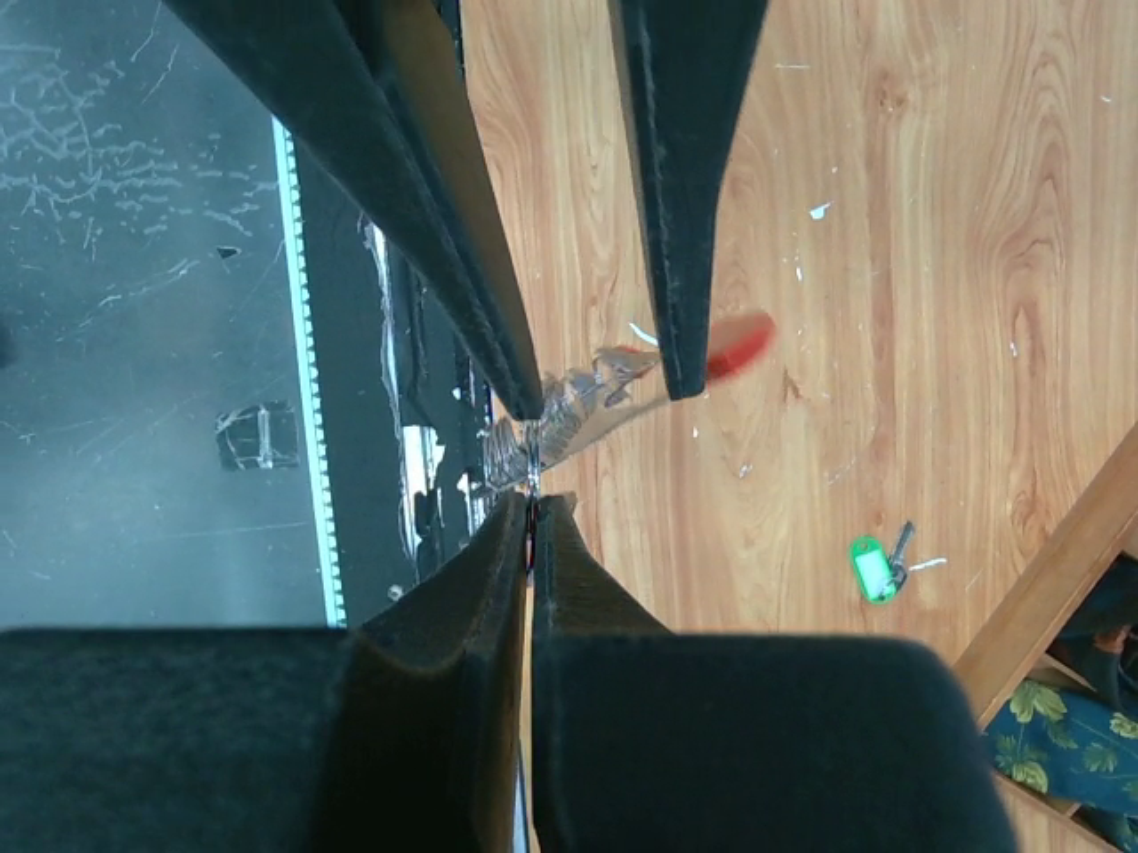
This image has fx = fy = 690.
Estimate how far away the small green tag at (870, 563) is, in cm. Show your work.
Actual size ≈ 4.7 cm
Edge pixels: (861, 537), (884, 601)
Apparent size = √((884 - 861)² + (601 - 537)²) = 68 px
Depth = focal length × actual size / apparent size = 690 × 4.7 / 68 = 47.7 cm
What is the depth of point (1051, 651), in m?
0.440
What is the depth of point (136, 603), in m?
0.502
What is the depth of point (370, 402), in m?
0.477
